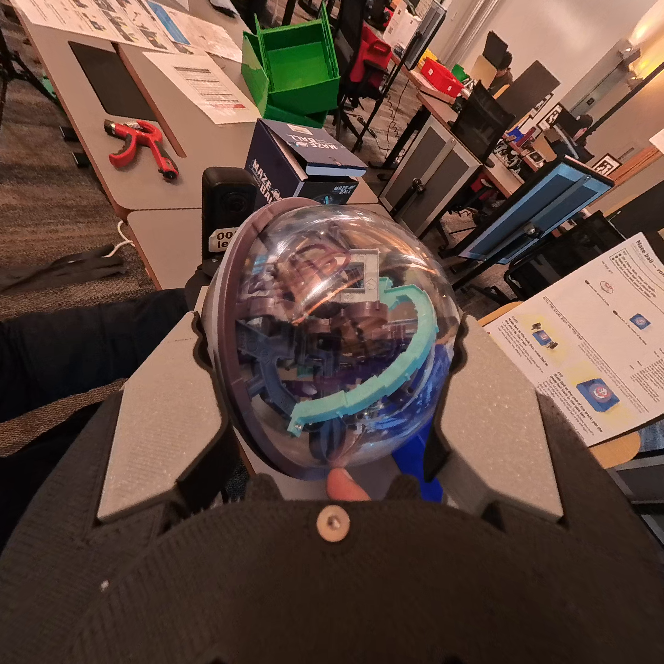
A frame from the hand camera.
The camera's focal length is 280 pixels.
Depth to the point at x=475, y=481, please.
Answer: 2.4 in
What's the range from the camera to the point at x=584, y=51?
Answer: 183.9 in
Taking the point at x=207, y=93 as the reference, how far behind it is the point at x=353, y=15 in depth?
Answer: 50.7 in
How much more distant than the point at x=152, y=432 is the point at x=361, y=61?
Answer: 85.6 in
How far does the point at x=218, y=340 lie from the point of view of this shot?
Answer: 4.3 in
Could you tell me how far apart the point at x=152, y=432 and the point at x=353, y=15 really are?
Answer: 123.1 in
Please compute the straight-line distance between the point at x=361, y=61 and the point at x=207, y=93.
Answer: 85.4 in
